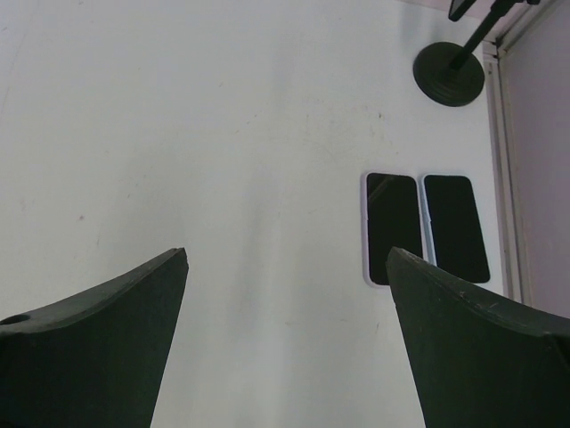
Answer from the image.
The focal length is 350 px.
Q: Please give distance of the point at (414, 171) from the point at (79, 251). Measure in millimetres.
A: The actual distance between the point at (414, 171) and the point at (79, 251) is close to 428 millimetres.
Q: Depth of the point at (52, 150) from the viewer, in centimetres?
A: The estimated depth of the point at (52, 150) from the camera is 41.6 centimetres.
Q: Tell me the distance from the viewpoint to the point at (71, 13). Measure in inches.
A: From the viewpoint of this photo, the point at (71, 13) is 18.8 inches away.
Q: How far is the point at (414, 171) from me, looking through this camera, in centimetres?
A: From where the picture was taken, the point at (414, 171) is about 47.6 centimetres away.
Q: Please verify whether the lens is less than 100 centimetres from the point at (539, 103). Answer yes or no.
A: Yes
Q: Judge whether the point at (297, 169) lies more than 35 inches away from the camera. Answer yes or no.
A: No
